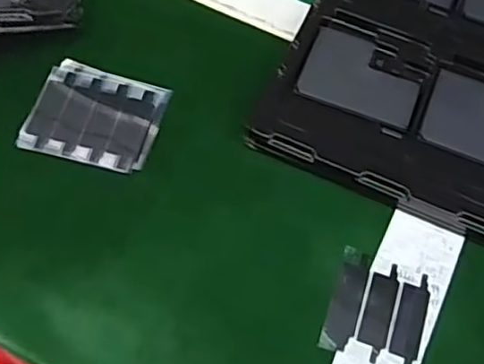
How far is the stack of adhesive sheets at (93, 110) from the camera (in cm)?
47.9
